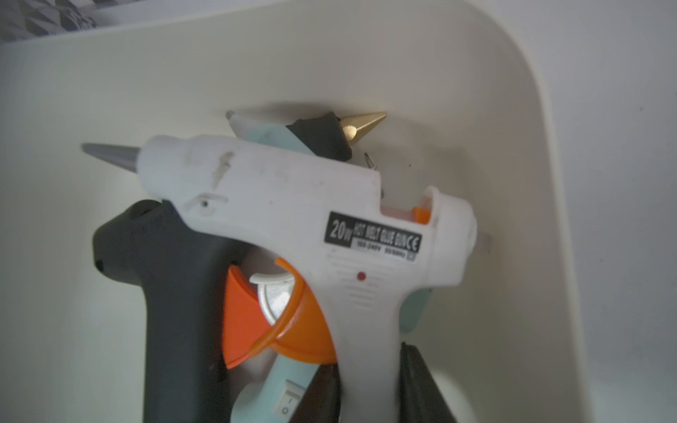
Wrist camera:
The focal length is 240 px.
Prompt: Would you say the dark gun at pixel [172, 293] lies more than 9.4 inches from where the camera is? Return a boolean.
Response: False

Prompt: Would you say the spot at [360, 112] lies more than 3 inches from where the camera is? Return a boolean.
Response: True

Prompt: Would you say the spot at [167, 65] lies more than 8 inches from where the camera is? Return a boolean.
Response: False

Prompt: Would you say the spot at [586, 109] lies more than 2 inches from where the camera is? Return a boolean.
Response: True

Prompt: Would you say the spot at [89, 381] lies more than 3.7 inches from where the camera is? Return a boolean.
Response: True

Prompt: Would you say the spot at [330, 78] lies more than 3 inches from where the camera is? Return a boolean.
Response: True

